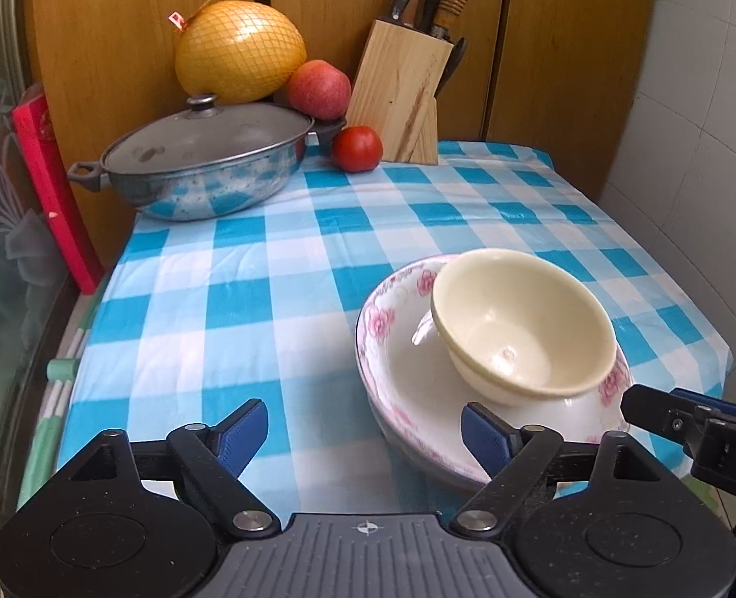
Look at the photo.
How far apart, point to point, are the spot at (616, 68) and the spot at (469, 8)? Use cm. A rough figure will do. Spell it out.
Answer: thirty-six centimetres
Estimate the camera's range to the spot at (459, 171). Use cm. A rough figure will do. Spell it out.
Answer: fifty-four centimetres
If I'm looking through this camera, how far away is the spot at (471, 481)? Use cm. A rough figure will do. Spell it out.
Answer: sixteen centimetres
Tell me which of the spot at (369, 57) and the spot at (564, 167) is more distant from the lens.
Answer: the spot at (564, 167)
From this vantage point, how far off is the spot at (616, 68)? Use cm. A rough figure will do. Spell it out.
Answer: fifty-five centimetres
